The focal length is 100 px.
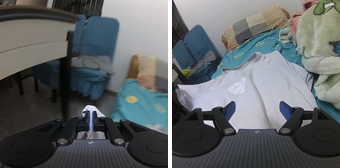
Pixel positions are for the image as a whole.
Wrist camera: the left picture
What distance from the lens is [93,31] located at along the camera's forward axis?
919mm

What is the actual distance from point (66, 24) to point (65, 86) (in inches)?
12.45

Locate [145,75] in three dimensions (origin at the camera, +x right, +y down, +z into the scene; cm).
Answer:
(46.6, -6.8, 63.3)

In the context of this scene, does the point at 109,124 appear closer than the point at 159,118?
Yes

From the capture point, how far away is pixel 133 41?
808 millimetres

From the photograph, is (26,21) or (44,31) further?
(44,31)

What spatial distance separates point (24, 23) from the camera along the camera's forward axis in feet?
0.63

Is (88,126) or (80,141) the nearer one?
(80,141)

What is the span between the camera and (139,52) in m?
0.81

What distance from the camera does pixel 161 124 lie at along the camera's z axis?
295mm

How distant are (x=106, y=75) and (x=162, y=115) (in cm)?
47.2

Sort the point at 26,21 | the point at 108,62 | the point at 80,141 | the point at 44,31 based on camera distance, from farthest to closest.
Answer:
1. the point at 108,62
2. the point at 44,31
3. the point at 26,21
4. the point at 80,141

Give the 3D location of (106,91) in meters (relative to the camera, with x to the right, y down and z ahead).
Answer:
(0.274, 0.086, 1.153)

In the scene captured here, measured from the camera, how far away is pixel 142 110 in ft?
1.24

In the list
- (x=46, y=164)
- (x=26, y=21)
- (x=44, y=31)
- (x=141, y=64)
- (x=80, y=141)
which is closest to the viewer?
(x=46, y=164)

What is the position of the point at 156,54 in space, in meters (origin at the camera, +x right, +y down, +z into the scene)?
(0.703, -0.306, 0.721)

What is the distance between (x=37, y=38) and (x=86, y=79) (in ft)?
1.69

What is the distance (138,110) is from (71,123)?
0.40 metres

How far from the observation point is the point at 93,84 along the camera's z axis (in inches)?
28.90

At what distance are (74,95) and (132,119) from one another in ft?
2.64

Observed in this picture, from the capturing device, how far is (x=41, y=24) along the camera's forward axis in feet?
0.81

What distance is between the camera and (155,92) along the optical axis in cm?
51.6

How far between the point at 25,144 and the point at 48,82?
33.60 inches
